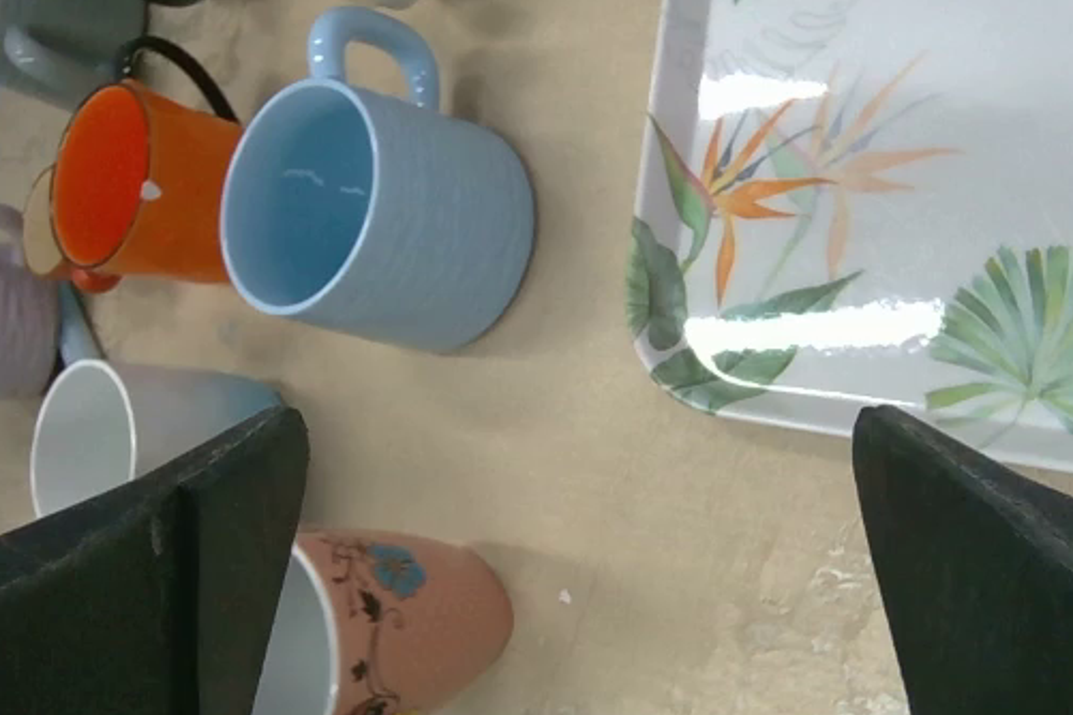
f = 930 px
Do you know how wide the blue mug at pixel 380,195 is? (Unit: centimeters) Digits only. 12.1
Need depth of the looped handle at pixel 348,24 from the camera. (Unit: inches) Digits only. 14.5
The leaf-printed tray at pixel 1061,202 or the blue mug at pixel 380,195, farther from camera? blue mug
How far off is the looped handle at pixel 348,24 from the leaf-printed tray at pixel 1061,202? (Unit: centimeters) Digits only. 26.7
